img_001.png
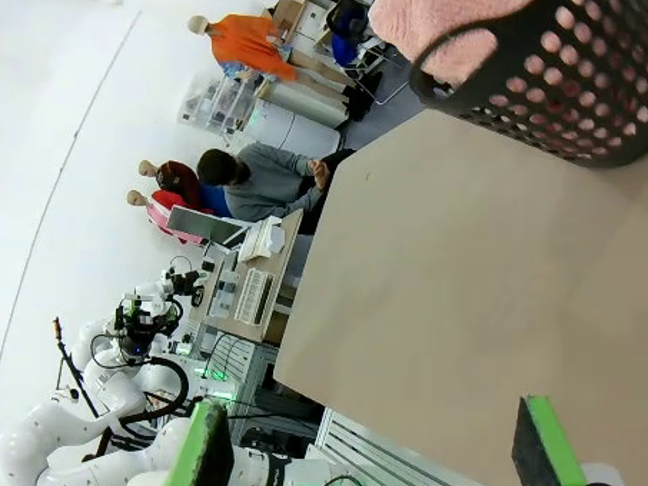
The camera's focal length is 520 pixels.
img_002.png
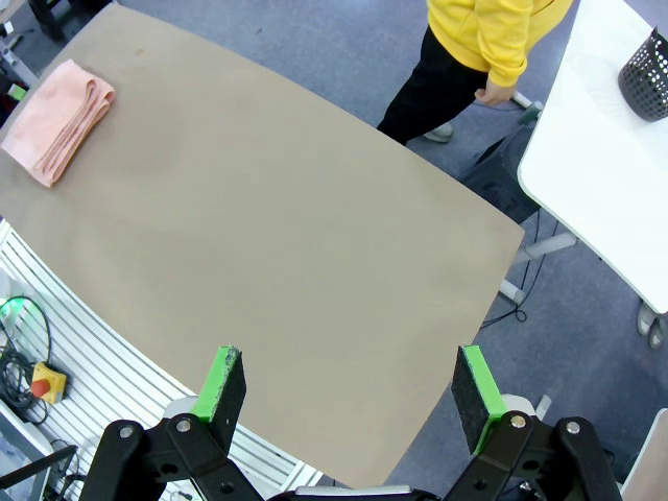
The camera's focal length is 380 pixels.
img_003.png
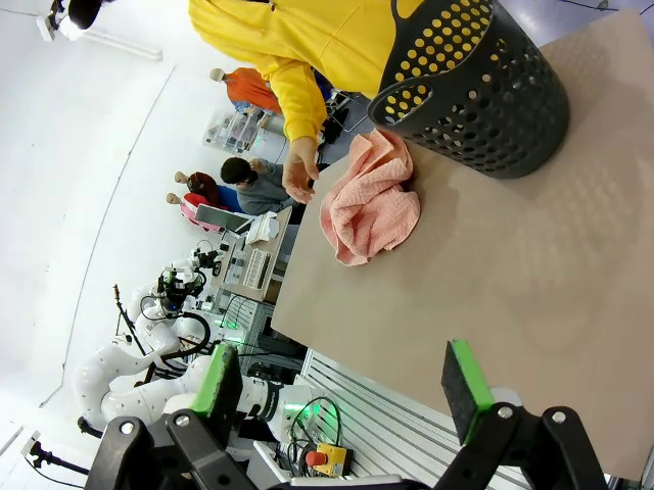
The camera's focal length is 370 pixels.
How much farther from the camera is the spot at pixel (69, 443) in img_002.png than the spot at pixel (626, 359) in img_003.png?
0.42 m
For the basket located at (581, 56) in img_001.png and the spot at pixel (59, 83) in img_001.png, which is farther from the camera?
the spot at pixel (59, 83) in img_001.png
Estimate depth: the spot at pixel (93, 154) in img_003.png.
3.90 m
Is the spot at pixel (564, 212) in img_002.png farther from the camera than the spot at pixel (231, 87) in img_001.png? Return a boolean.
false
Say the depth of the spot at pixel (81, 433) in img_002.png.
0.69 m
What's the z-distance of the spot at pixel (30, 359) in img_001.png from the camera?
4.03 m
